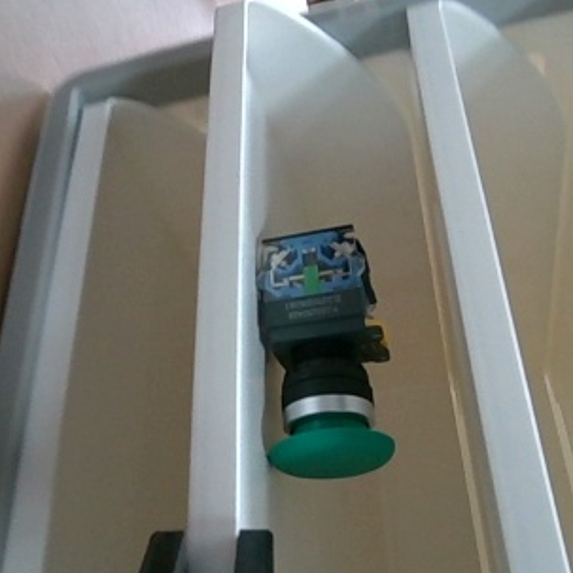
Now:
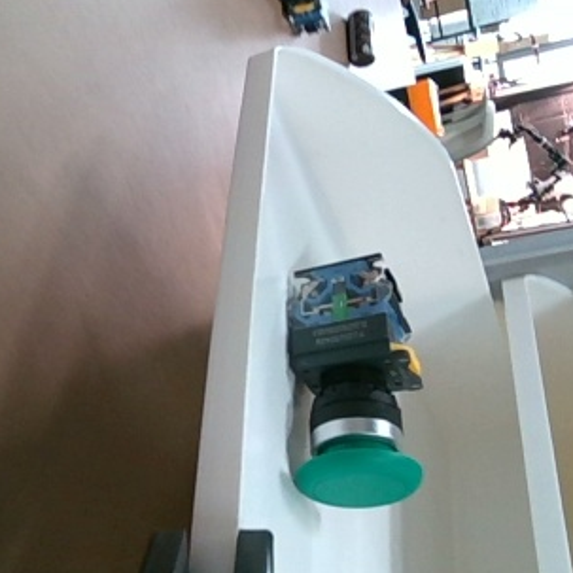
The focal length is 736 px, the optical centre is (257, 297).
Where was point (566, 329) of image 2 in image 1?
[492, 84]
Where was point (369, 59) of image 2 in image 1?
out of view
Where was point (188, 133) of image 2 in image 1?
out of view
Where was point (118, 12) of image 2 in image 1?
out of view
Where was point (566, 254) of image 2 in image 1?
out of view
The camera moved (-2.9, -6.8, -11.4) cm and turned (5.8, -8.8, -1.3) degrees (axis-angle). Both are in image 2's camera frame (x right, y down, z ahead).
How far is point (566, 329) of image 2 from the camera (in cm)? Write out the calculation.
Same point in image 1: (492, 84)
Lens distortion: small
Corrected for the turn = (492, 84) rotated by (-5.8, 8.8, 1.3) degrees = (621, 159)
Parallax in y = 159 - 329 = -170 px
Pixels from centre = 159 - 297 = -138 px
Depth = (focal length × move down - pixels from centre × move ahead) / parallax = (736 × (-6.8) - (-138) × (-11.4)) / (-170) = (-5004.8 - 1573.2) / (-170) = -6578 / (-170) = 38.7 cm
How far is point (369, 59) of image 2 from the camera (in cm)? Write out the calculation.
Same point in image 1: out of view, so can't triangulate
Depth by eye ≈ 81.9 cm
